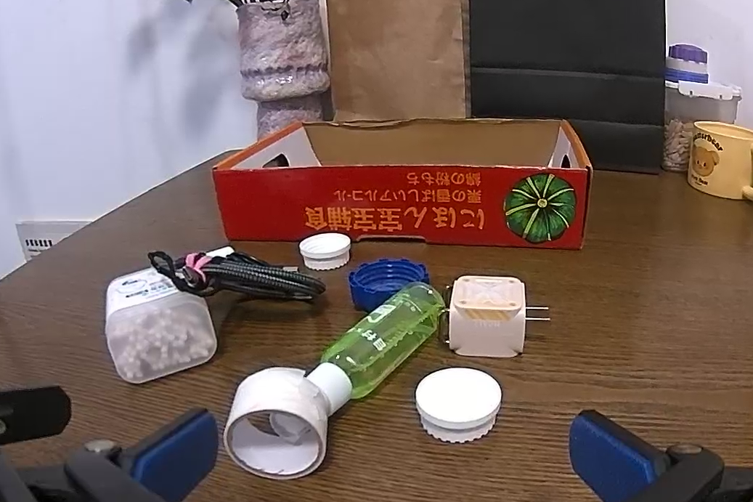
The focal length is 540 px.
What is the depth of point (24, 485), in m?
0.064
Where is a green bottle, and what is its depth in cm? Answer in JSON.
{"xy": [388, 337], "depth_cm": 28.2}
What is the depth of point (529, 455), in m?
0.232
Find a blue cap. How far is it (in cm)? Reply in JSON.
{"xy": [376, 281], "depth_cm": 36.0}
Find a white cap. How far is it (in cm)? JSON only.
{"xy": [457, 402], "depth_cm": 24.5}
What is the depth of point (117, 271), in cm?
44.5
